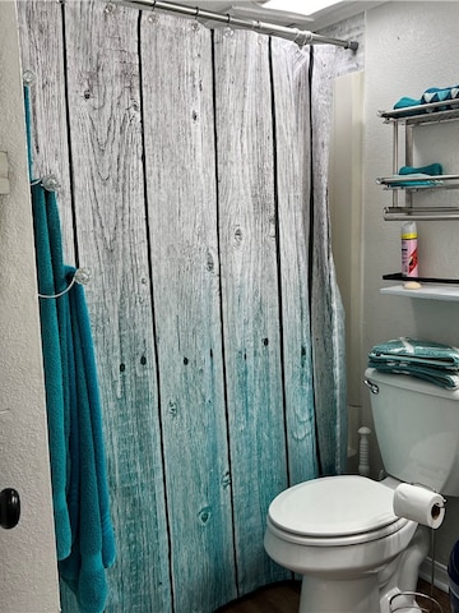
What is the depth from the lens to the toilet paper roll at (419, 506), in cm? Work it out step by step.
Opposite edges: (393, 495), (445, 513)
Physical span across the line of sight: about 15.0 cm
Apparent span = sqrt((445 - 393)^2 + (513 - 495)^2) = 55 px
Focal length: about 630 px
Depth = focal length * physical span / apparent span = 630 * 15.0 / 55 = 171.8 cm
